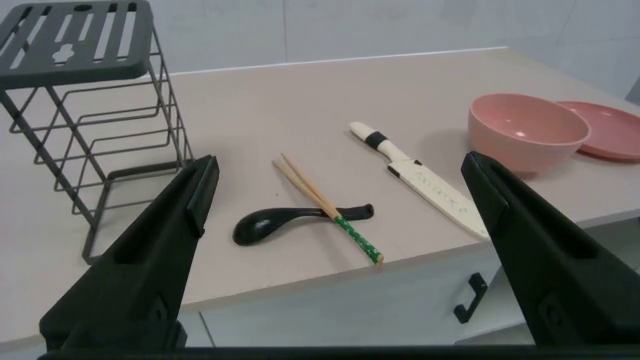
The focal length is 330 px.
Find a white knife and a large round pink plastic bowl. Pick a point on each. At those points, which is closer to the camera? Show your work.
White knife: at (443, 196), depth ≈ 41.7 cm
Large round pink plastic bowl: at (527, 131), depth ≈ 50.6 cm
Comparison: 41.7 < 50.6
Closer to the camera: white knife
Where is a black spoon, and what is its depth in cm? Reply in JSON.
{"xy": [263, 221], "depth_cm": 36.5}
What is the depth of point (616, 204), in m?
0.42
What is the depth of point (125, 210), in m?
0.41
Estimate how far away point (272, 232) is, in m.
0.37
